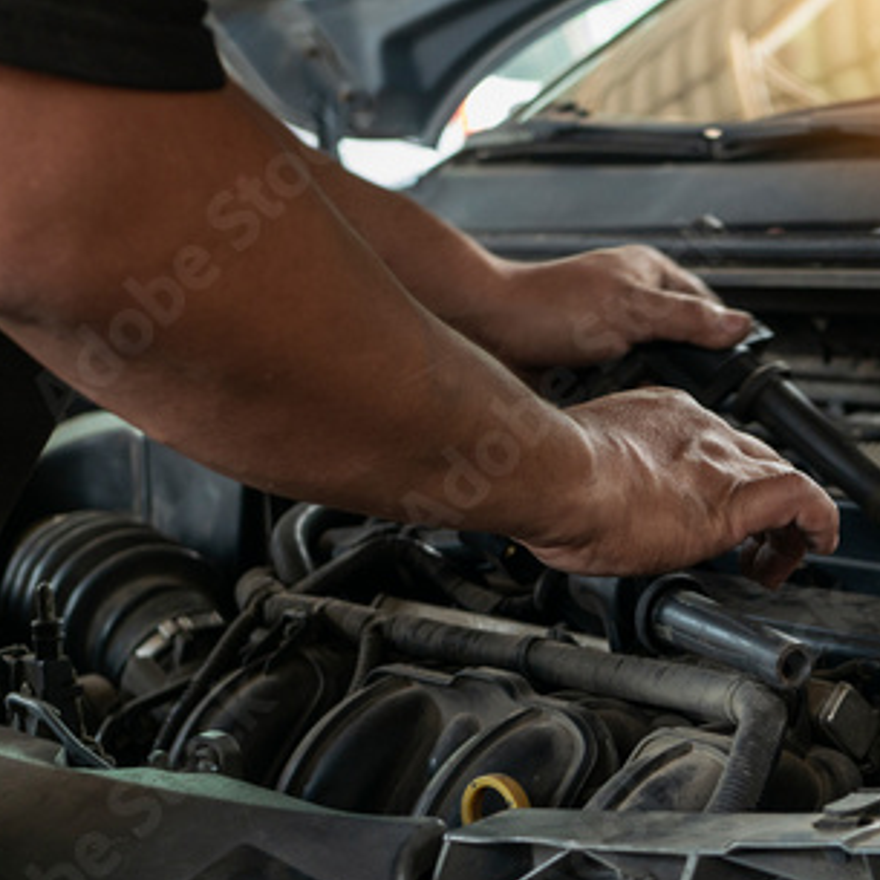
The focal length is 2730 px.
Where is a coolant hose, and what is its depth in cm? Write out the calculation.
Pixel: (587, 679)
Edge pixels: (269, 598), (783, 737)
Apparent span = √((783 - 269)² + (737 - 598)²) = 532 px
Actual span ≈ 30.0 cm
Distance from the camera = focal length · actual span / apparent span = 2730 · 30.0 / 532 = 153.9 cm
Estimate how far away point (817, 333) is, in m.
1.90
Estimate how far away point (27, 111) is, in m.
1.17
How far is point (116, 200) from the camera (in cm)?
118.1
